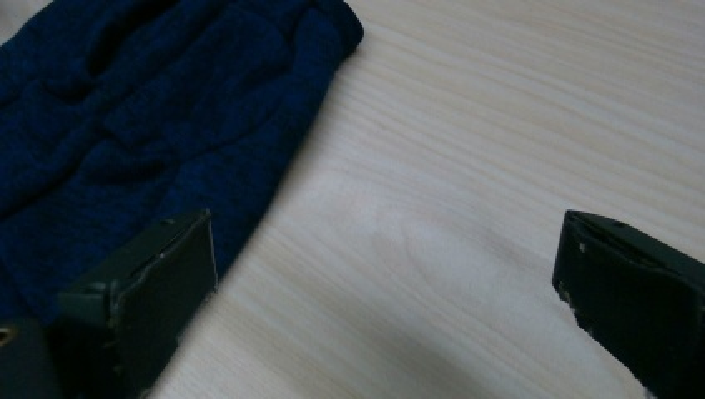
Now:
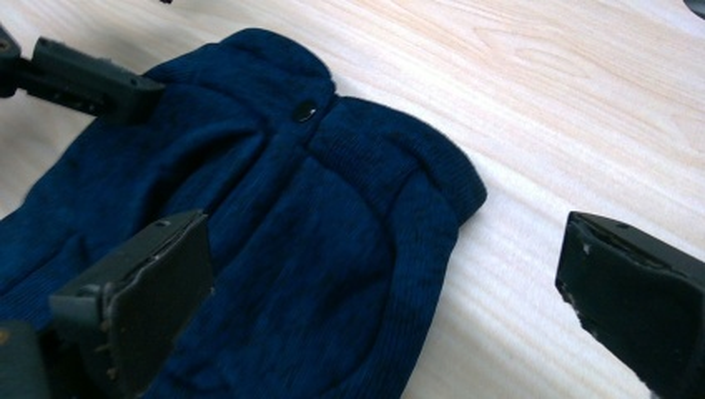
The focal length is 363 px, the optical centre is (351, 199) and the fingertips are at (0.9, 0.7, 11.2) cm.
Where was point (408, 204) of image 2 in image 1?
[303, 23]
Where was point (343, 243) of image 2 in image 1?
[257, 45]
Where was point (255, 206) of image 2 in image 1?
[191, 23]
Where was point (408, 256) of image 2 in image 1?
[303, 50]
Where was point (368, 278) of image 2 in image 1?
[276, 69]
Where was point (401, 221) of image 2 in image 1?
[299, 32]
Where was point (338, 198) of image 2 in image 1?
[254, 24]
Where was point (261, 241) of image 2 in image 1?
[198, 50]
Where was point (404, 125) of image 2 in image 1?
out of view
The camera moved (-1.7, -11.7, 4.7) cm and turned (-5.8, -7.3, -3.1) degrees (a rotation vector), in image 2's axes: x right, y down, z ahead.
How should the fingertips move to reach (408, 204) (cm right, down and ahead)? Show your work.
In image 1: (303, 23)
Lens distortion: small
With the camera's turn undone = (303, 23) rotated by (5.8, 7.3, 3.1) degrees = (359, -25)
Parallax in y = -25 - 204 = -229 px
Pixels from centre = -25 - 199 = -224 px
Depth = (focal length × move down - pixels from centre × move ahead) / parallax = (363 × (-11.7) - (-224) × 4.7) / (-229) = (-4247.1 - (-1052.8)) / (-229) = -3194.3 / (-229) = 13.9 cm
Right of the camera = (x - centre x) × depth / focal length = (408 - 351) × 13.9 / 363 = 2.2 cm
Down from the camera = (y - centre y) × depth / focal length = (204 - 199) × 13.9 / 363 = 0.2 cm
Offset = (right, down, depth) - fingertips = (2.2, 0.2, 13.9) - (0.9, 0.7, 11.2) = (1.3, -0.5, 2.7) cm
Would closing now pinch that exact spot? no
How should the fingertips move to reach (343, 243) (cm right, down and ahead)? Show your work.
In image 1: (257, 45)
Lens distortion: small
With the camera's turn undone = (257, 45) rotated by (5.8, 7.3, 3.1) degrees = (311, 0)
Parallax in y = 0 - 243 = -243 px
Pixels from centre = 0 - 199 = -199 px
Depth = (focal length × move down - pixels from centre × move ahead) / parallax = (363 × (-11.7) - (-199) × 4.7) / (-243) = (-4247.1 - (-935.3)) / (-243) = -3311.8 / (-243) = 13.6 cm
Right of the camera = (x - centre x) × depth / focal length = (343 - 351) × 13.6 / 363 = -0.3 cm
Down from the camera = (y - centre y) × depth / focal length = (243 - 199) × 13.6 / 363 = 1.6 cm
Offset = (right, down, depth) - fingertips = (-0.3, 1.6, 13.6) - (0.9, 0.7, 11.2) = (-1.2, 0.9, 2.4) cm
Would closing now pinch that exact spot? no
